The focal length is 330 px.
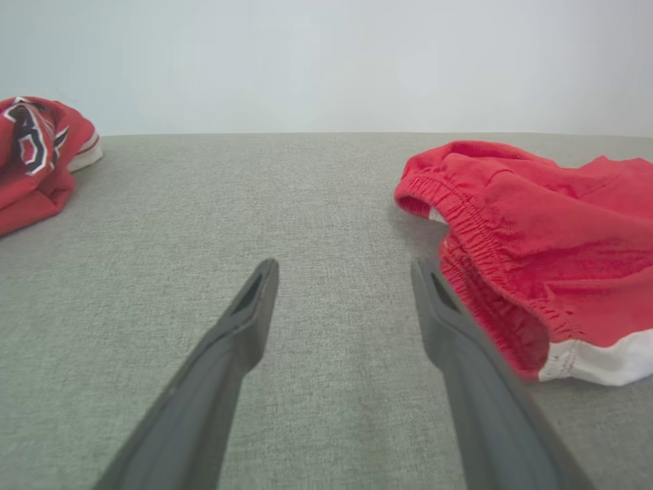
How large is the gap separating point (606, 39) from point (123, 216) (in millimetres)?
842

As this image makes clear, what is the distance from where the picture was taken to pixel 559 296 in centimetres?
18.2

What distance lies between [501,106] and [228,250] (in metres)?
0.645

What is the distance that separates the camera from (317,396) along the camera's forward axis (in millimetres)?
165

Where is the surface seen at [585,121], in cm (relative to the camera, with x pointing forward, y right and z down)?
(67.4, 54.7, -26.3)

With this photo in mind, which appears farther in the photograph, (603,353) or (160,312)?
(160,312)

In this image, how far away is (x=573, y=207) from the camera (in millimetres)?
193

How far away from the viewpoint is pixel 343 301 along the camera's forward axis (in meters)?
0.205

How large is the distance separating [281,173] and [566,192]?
0.800ft

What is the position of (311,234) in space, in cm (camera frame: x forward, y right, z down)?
(25.1, -1.1, -0.8)

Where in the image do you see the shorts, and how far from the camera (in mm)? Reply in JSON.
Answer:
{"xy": [606, 239], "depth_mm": 193}

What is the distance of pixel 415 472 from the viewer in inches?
5.59

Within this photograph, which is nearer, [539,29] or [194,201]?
[194,201]

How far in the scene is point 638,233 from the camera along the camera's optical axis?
0.638ft

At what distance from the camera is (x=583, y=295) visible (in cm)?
18.4

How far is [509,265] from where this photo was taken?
0.626ft
